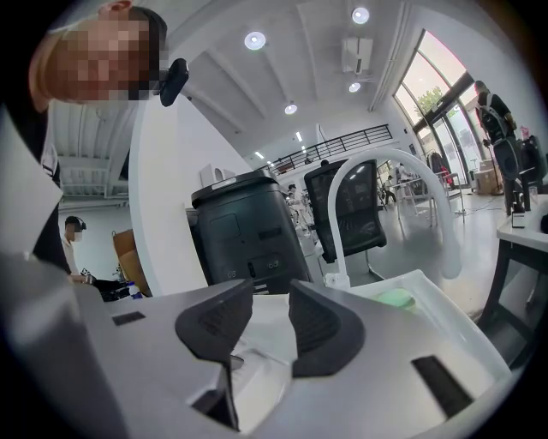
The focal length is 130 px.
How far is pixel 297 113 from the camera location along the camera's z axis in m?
4.739

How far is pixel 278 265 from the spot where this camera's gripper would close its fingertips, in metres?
0.570

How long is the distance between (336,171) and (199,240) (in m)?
0.914

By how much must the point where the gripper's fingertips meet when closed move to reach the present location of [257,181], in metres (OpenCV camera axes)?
(-0.077, -0.235, 0.532)

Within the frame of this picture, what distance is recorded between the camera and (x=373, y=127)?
407.8cm

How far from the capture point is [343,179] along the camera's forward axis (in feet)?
2.314

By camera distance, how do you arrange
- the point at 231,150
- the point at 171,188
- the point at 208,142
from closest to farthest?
the point at 171,188, the point at 208,142, the point at 231,150

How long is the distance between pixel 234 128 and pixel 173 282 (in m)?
6.716

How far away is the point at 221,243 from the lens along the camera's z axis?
655 millimetres

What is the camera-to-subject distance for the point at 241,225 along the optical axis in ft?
2.128

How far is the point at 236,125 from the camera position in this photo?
506.1 cm

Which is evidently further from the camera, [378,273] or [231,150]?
[231,150]

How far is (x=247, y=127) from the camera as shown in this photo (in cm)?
523.8

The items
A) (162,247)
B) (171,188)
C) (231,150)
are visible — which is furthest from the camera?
(231,150)

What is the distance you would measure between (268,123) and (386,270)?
255.18 inches

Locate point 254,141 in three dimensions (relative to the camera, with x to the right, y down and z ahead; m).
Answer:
(-0.926, -3.709, 5.728)

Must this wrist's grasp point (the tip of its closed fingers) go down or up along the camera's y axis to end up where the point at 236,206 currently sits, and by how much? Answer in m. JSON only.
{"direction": "up", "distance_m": 0.110}

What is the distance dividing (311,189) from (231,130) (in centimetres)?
635.6

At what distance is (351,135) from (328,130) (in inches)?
42.35

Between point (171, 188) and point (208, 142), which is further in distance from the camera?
point (208, 142)

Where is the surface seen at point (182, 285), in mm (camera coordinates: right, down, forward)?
(-425, 317, 491)

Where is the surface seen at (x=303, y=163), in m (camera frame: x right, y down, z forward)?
(1.366, -2.476, 5.602)

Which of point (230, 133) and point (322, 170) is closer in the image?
point (322, 170)

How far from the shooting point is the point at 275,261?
64.2 cm

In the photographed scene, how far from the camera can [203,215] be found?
26.40 inches

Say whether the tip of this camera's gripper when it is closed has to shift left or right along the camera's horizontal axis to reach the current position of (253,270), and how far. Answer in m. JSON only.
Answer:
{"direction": "left", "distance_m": 0.101}

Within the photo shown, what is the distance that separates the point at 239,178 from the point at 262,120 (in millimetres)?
6093
